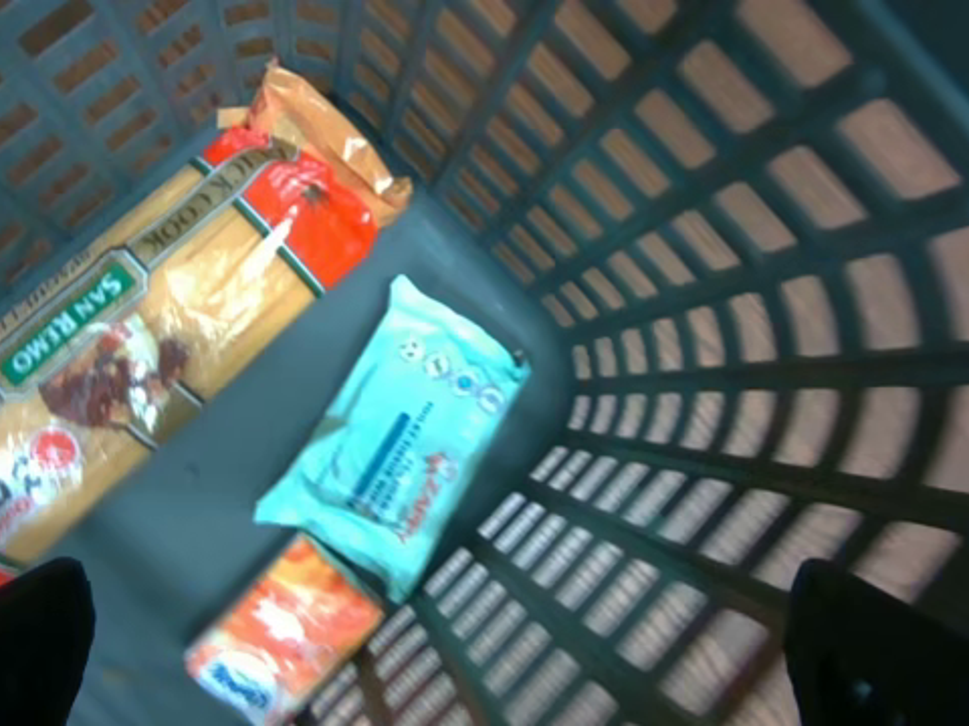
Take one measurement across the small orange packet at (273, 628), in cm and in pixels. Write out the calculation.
Real span ≈ 5.2 cm
Edge pixels: (242, 598), (326, 679)
Span in the image = √((326 - 242)² + (679 - 598)²) = 117 px
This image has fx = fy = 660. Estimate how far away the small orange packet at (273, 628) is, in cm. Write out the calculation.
Distance from the camera = focal length · real span / span in the image = 660 · 5.2 / 117 = 29.3 cm
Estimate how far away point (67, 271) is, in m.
0.288
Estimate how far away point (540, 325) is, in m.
0.336
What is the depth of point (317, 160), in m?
0.303
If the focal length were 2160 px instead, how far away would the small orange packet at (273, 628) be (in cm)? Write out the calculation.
Distance from the camera = focal length · real span / span in the image = 2160 · 5.2 / 117 = 96.0 cm
